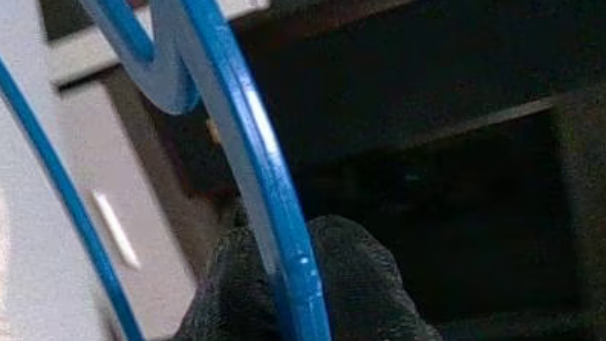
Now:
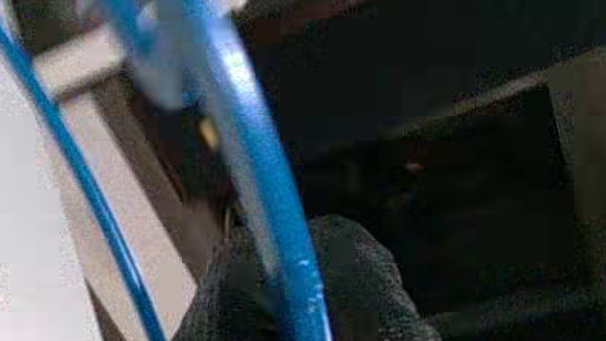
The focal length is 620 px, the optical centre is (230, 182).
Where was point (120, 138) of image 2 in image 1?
[129, 128]
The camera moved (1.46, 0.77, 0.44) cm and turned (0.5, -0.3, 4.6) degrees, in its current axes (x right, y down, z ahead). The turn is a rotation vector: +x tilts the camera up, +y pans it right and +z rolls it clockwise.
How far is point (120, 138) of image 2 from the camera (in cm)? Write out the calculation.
Match in image 1: (129, 128)
Lens distortion: small
Without the rotation = (129, 128) rotated by (-0.5, 0.3, -4.6) degrees = (129, 142)
Shift in x = 129 - 120 = 9 px, too small to triangulate
Estimated depth ≈ 113.5 cm
